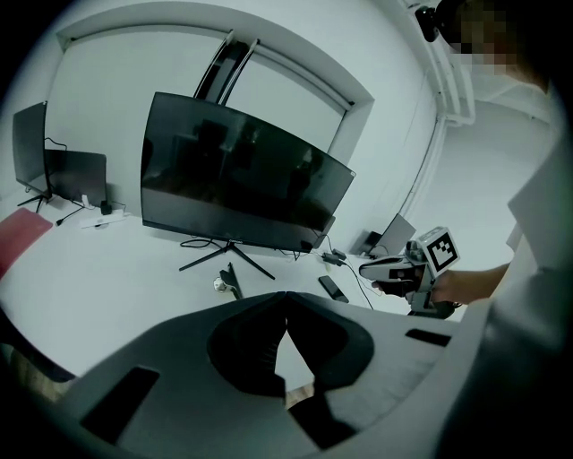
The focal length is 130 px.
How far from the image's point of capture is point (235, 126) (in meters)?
0.259

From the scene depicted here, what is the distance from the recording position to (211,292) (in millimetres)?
344

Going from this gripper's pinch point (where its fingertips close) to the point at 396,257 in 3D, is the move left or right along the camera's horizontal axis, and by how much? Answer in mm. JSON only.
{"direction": "right", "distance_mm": 234}

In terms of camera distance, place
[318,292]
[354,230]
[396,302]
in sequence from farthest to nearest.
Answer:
1. [354,230]
2. [396,302]
3. [318,292]

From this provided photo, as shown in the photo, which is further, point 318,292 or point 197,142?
point 318,292

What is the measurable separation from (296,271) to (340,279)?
0.268 meters

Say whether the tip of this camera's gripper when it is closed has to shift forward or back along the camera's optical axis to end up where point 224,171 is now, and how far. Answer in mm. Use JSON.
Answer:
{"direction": "forward", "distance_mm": 198}

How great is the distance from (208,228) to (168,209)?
127 mm

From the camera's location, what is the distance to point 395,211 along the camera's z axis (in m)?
1.208

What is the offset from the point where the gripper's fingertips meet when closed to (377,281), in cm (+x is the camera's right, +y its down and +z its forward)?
(18.8, 6.2, 13.4)

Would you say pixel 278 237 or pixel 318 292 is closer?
pixel 278 237

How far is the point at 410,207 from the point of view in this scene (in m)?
1.163

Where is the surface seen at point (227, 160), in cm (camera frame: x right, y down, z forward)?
(-14.0, -16.4, 29.7)

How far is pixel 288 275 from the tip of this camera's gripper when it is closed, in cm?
46.4

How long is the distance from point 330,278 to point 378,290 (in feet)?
1.303

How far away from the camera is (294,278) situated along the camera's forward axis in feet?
1.800

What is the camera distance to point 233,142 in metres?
0.278

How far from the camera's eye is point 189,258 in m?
0.404

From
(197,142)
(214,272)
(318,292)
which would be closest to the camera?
(197,142)

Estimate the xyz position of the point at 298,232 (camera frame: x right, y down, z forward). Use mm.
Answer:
(49, 17, 491)

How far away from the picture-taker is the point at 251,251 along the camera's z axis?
589 millimetres

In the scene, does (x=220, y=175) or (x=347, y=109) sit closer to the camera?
(x=220, y=175)

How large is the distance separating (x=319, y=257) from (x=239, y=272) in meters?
0.491

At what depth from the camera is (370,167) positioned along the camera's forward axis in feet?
2.543

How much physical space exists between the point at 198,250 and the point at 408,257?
2.046 feet

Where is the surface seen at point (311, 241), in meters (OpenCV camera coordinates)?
(0.105, 0.055, 0.537)

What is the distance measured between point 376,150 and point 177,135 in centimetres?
103.5
